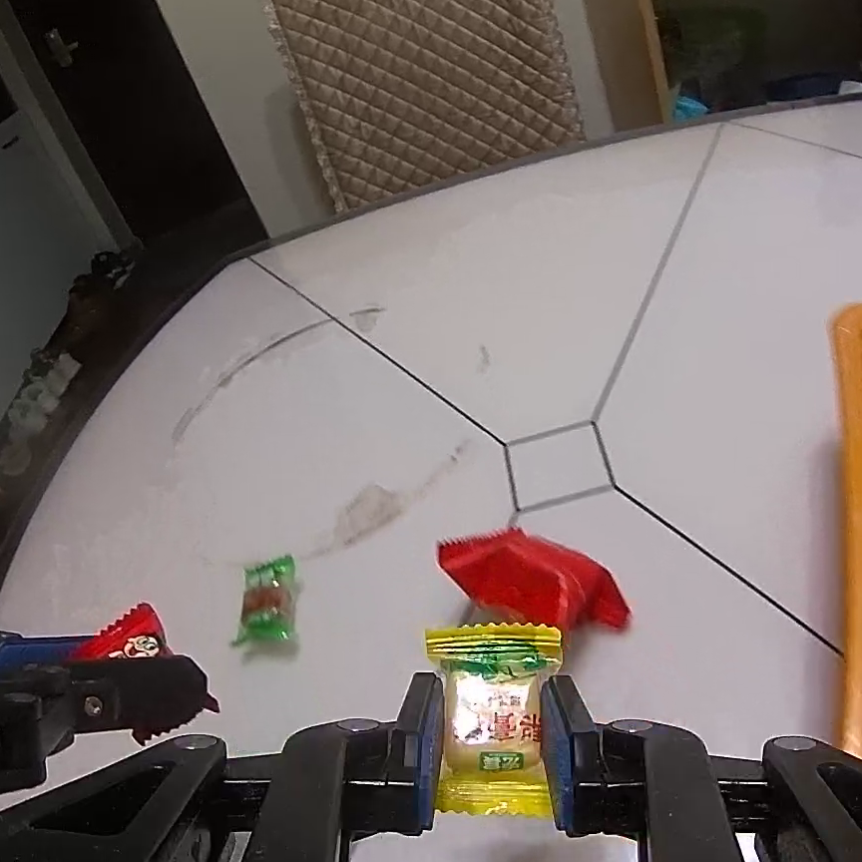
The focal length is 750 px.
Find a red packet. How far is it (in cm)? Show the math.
Location: (529, 589)
Endpoints: (438, 544), (630, 619)
Apparent span = √((630 - 438)² + (619 - 544)²) = 206 px
Physical span ≈ 7.9 cm
Distance = focal length · physical span / apparent span = 750 · 7.9 / 206 = 28.8 cm
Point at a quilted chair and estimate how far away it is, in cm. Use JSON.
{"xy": [424, 65], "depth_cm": 101.6}
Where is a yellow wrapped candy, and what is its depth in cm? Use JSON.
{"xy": [494, 718], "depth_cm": 14.2}
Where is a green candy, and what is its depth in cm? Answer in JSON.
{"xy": [269, 609], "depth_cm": 32.0}
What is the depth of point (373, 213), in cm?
60.6
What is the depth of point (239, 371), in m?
0.490
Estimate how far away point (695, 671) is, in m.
0.263
